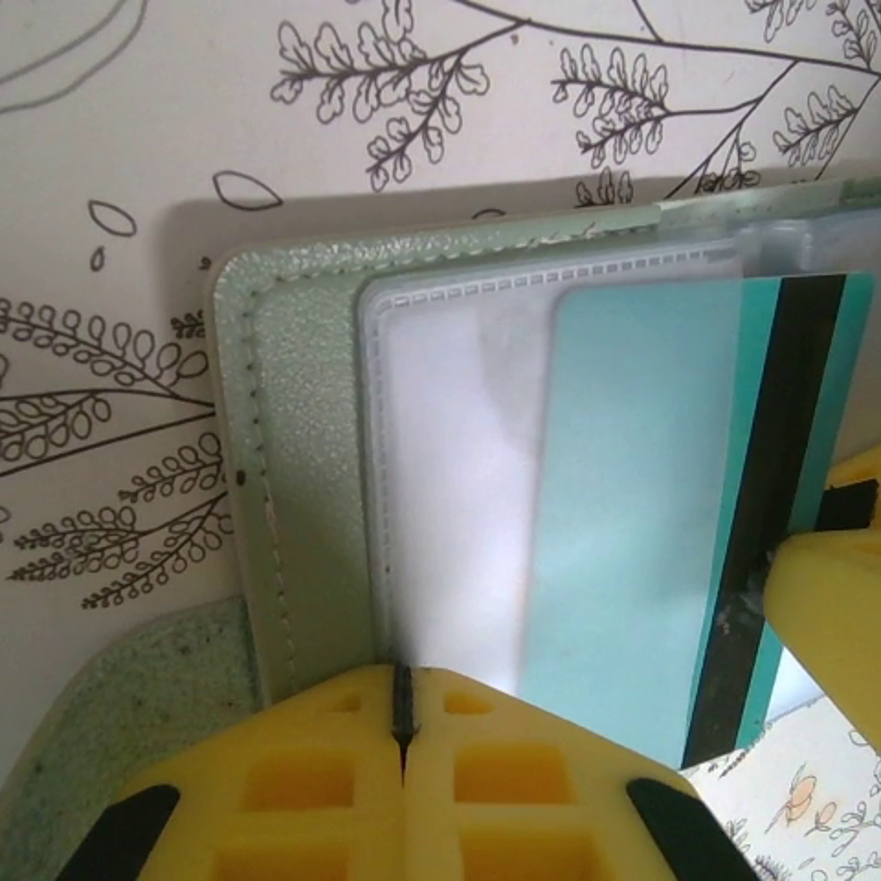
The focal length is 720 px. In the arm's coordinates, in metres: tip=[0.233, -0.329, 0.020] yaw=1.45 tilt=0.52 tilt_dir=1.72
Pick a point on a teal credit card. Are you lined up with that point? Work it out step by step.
Teal credit card: at (698, 393)
Where the gripper would land: (380, 678)
Error right in the picture ≈ 0.045 m
Error up in the picture ≈ 0.037 m
Picture right, in the arm's axes = (cos(yaw), sin(yaw)) = (cos(1.45), sin(1.45)) = (0.121, 0.993)
Picture up, in the arm's axes = (-sin(yaw), cos(yaw)) = (-0.993, 0.121)
Move = error right * picture right + error up * picture up = 0.045 * (0.121, 0.993) + 0.037 * (-0.993, 0.121) = (-0.031, 0.049) m
Goal = tip + move = (0.233, -0.329) + (-0.031, 0.049) = (0.202, -0.280) m
Length of the move = sqrt((-0.031)^2 + 0.049^2) = 0.058 m
Lined up (within 0.02 m)? 0.058 >= 0.02, so no
